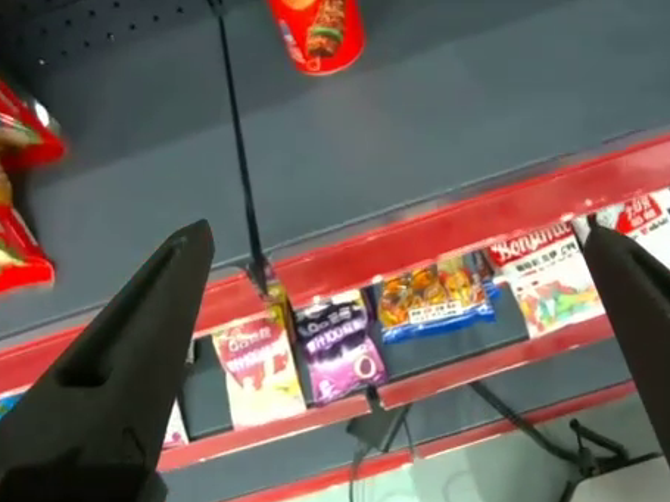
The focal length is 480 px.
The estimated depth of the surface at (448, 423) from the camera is 98.1 cm.
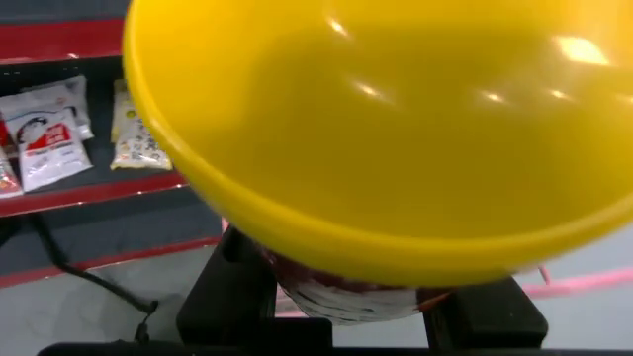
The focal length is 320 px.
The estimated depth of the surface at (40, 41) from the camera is 38.5 cm.
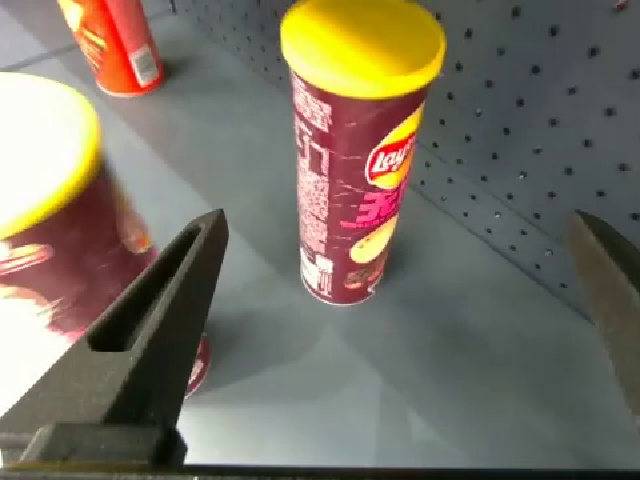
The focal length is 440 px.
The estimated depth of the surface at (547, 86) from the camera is 25.9 cm.
